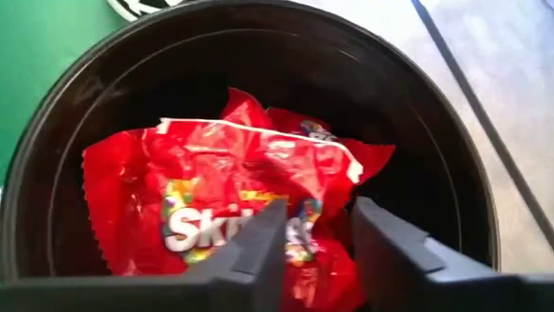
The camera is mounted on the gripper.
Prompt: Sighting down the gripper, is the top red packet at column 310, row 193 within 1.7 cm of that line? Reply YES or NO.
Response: YES

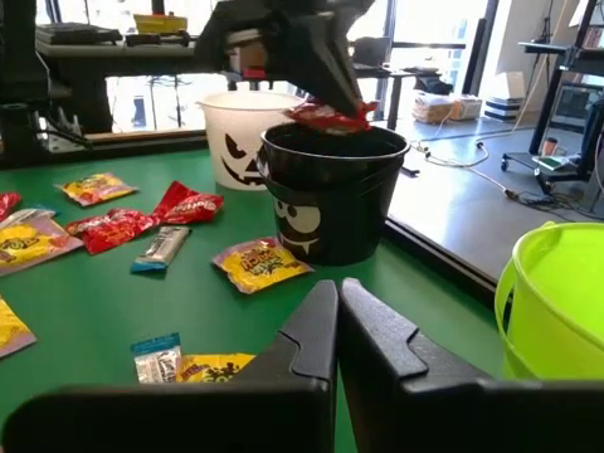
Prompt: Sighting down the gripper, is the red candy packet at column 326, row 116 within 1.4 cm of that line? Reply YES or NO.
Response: NO

